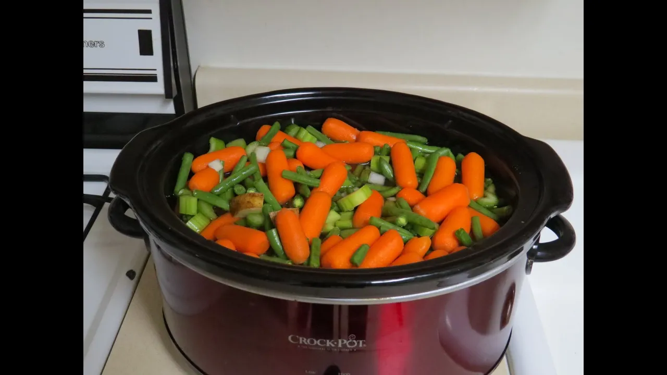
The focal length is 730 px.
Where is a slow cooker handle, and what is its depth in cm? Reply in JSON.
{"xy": [555, 244], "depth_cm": 59.5}
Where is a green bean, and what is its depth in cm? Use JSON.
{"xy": [411, 217], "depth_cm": 62.5}
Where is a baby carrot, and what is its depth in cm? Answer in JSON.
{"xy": [349, 247], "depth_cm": 58.8}
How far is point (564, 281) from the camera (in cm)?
85.4
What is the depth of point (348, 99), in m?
0.74
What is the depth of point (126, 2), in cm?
77.2
